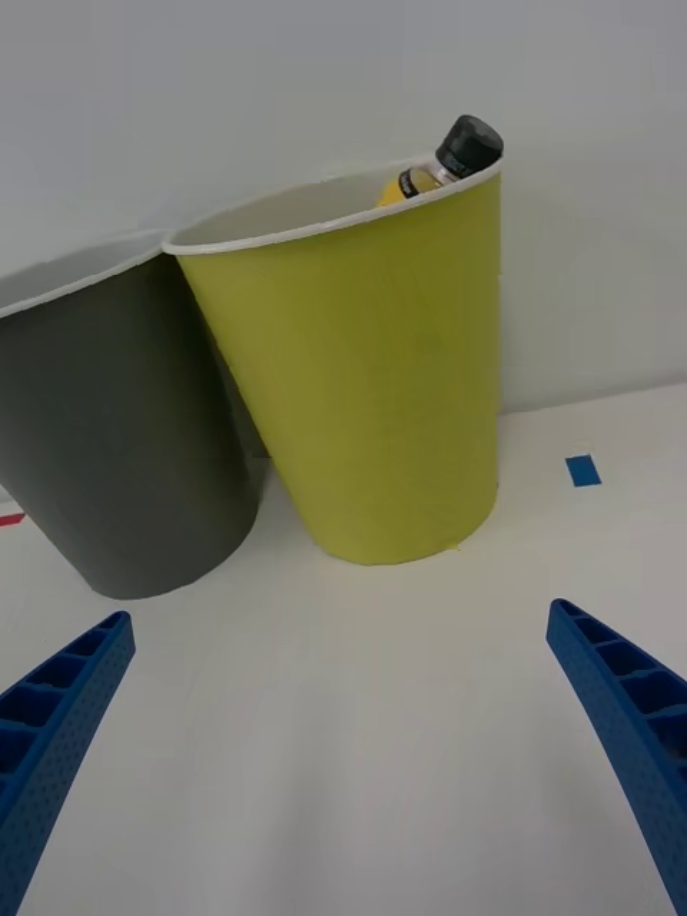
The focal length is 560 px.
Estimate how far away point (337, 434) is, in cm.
33.0
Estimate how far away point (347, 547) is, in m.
0.395
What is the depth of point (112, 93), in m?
0.393
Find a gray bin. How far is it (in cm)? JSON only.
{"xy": [115, 418], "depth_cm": 34.5}
